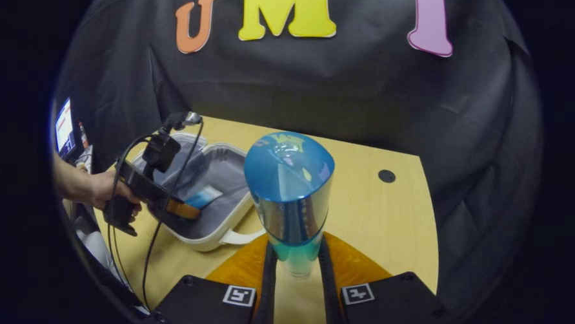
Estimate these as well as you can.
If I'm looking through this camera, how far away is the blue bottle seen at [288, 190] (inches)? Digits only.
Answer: 2.9
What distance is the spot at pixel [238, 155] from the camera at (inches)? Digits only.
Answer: 22.6
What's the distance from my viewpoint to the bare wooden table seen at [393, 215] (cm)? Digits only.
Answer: 41.4
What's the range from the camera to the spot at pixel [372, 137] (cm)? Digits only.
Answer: 65.5
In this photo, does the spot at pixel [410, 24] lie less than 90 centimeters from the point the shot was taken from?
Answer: Yep.
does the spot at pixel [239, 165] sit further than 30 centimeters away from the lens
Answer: Yep.
